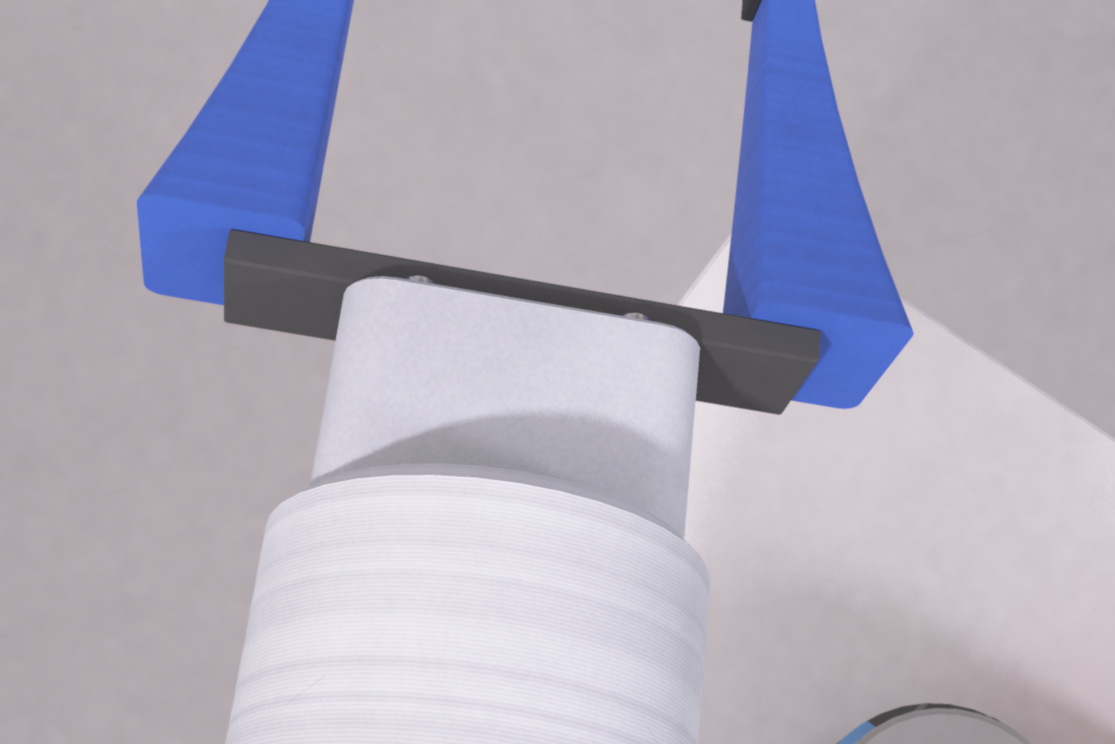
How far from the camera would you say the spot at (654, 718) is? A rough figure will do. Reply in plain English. That's 10 inches.
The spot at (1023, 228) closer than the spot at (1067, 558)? No
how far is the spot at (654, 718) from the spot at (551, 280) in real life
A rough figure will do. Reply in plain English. 54 inches
